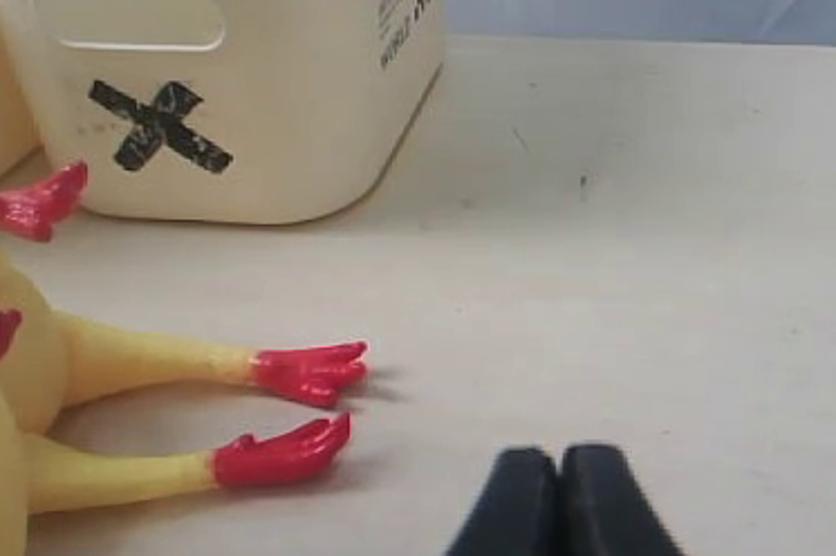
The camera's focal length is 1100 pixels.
Input: lateral delta fingertips to the red chicken feet seen at [285, 458]
Report lengths in mm. Tell me briefly.
Output: Approximately 87 millimeters to the left.
Input: In the approach direction, what's the distance between the fingertips and the red chicken feet seen at [285, 458], in mm? Tell me briefly.
Output: Close to 216 millimeters.
